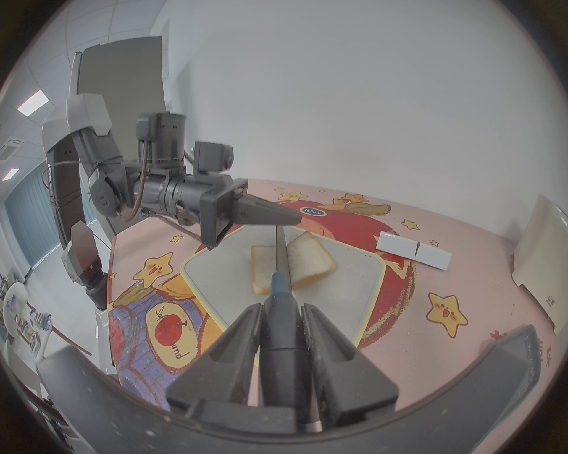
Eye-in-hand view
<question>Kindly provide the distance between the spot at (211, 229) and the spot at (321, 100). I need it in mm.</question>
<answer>459 mm.</answer>
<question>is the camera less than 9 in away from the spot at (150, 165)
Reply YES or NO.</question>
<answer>YES.</answer>
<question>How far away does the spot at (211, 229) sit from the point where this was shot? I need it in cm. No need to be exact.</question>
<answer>13 cm.</answer>
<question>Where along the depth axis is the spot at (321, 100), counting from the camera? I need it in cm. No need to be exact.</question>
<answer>35 cm.</answer>
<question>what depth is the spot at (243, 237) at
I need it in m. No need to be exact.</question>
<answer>0.27 m.</answer>
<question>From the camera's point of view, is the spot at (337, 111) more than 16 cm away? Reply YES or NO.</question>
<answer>YES.</answer>
